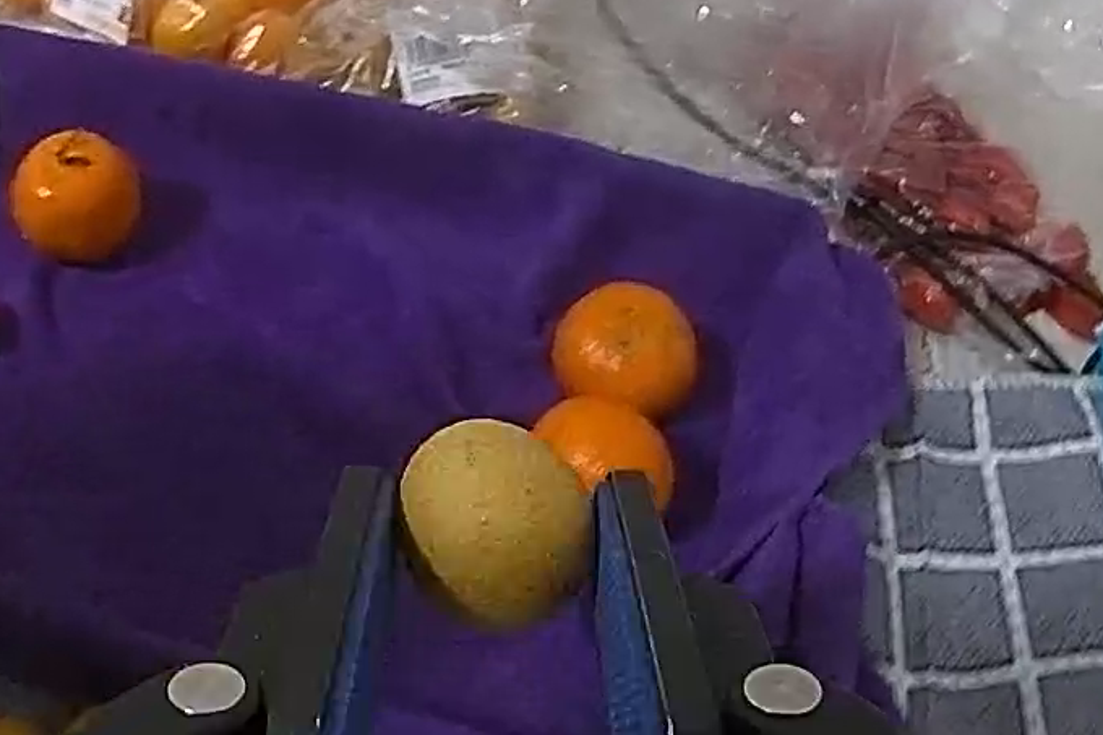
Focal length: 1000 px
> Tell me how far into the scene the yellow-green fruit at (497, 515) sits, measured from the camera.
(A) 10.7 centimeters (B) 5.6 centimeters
A
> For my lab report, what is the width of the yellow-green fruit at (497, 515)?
2.4 centimeters.
